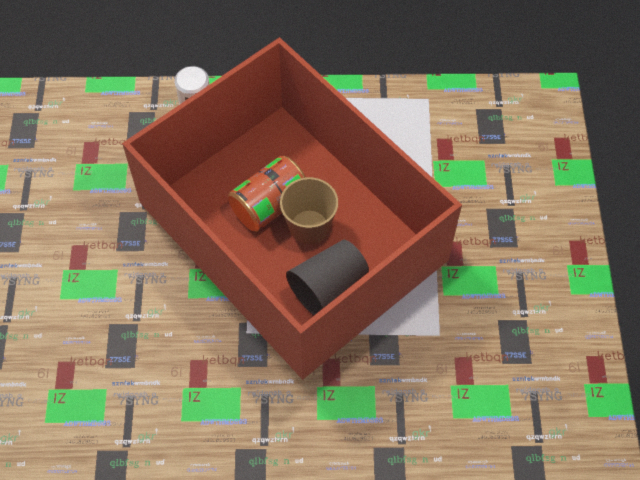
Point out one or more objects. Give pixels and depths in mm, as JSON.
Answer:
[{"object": "can", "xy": [264, 193], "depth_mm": 1562}]

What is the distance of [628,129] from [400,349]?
147.0 cm

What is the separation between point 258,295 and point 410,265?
22.9 cm

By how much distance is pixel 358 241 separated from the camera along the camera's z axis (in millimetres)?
1604

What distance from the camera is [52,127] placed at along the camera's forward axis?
171.1 centimetres

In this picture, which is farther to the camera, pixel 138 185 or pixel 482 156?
pixel 482 156

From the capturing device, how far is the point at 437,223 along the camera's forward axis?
1.427 m

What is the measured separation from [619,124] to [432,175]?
1251 millimetres

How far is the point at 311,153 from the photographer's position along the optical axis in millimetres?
1683

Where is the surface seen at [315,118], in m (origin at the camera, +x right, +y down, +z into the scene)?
(-0.007, -0.195, 1.646)

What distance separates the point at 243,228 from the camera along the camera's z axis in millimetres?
1614

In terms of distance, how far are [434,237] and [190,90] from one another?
0.447 metres

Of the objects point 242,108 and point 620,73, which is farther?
point 620,73

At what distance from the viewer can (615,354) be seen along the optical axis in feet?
4.976

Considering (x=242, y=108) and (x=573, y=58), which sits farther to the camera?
(x=573, y=58)

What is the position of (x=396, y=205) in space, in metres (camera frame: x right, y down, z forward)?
(0.120, -0.054, 1.602)

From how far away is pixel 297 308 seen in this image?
1.548 m

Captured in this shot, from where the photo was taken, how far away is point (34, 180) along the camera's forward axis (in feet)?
5.448
